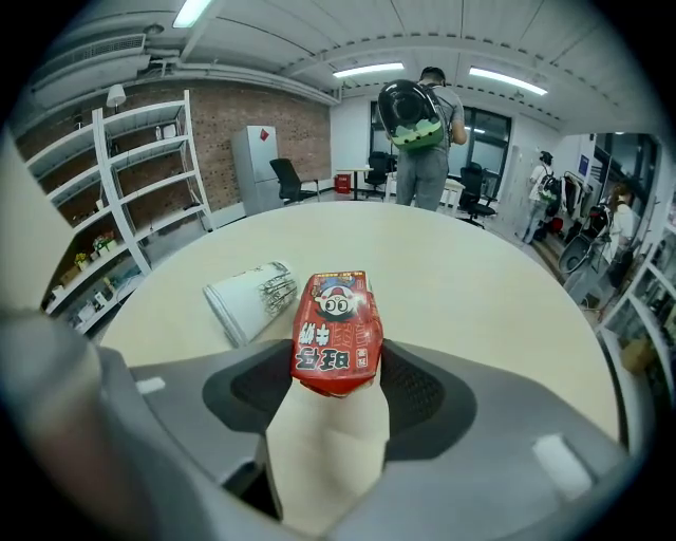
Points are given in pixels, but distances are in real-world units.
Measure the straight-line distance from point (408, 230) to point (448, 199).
2.89 meters
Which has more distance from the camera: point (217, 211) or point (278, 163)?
point (217, 211)
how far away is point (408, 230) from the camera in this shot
0.40 meters
